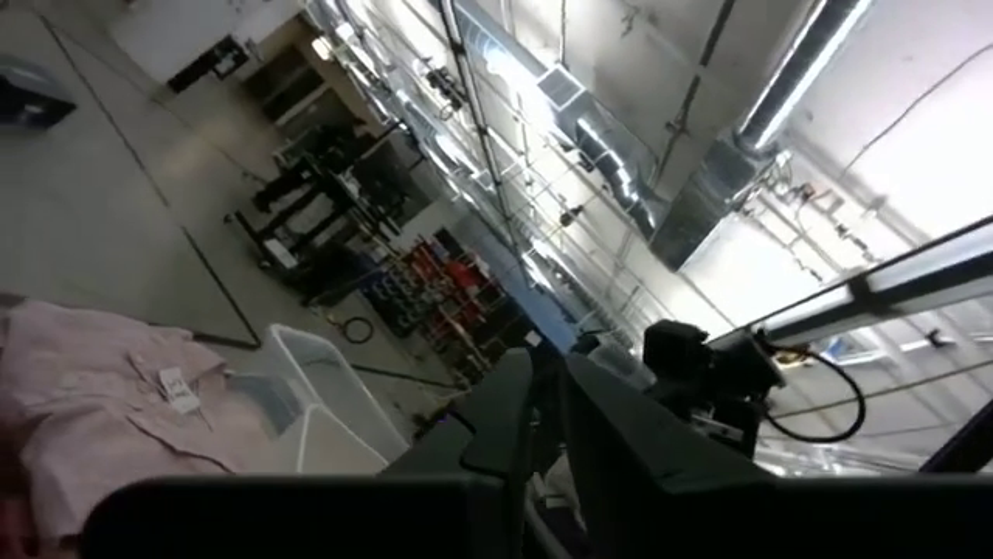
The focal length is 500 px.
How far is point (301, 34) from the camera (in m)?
5.07
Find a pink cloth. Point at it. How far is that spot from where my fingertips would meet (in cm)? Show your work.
Where the fingertips would meet: at (547, 372), depth ≈ 11.0 cm
Pink cloth: at (112, 440), depth ≈ 38.1 cm
Ahead = object depth − fingertip depth = 38.1 − 11.0 = 27.1 cm
Right of the fingertips ≈ -30.8 cm
Down from the fingertips ≈ 10.1 cm
Distance = √(ahead² + right² + down²) = √(27.1² + (-30.8)² + 10.1²) = 42.2 cm
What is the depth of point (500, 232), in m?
5.00
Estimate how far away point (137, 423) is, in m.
0.41
